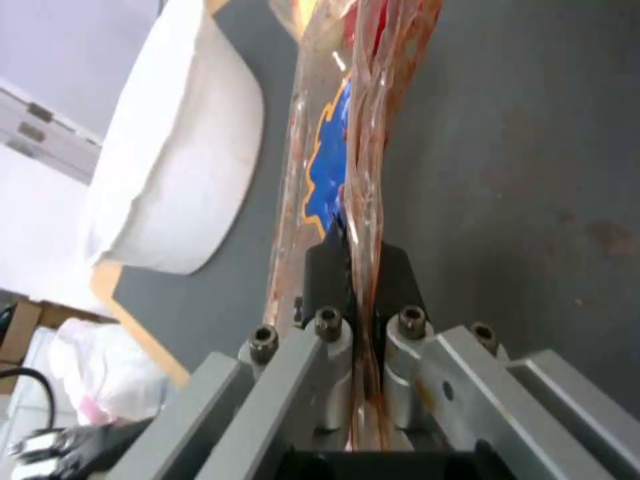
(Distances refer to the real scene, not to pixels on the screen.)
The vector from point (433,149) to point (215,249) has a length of 21 centimetres.
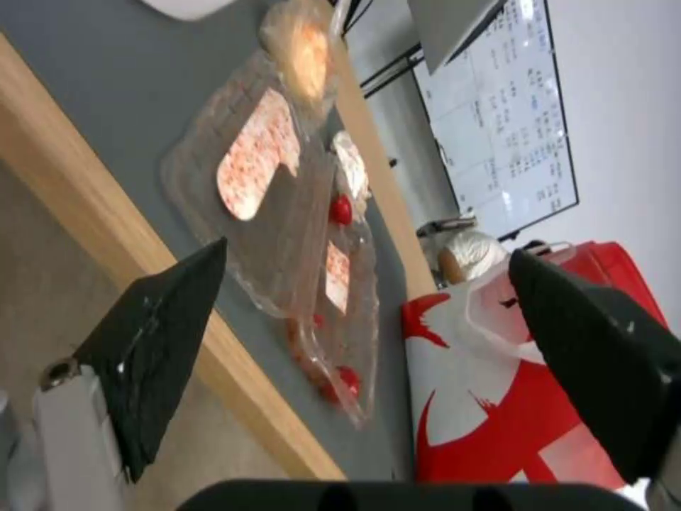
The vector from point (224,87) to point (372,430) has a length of 28 centimetres.
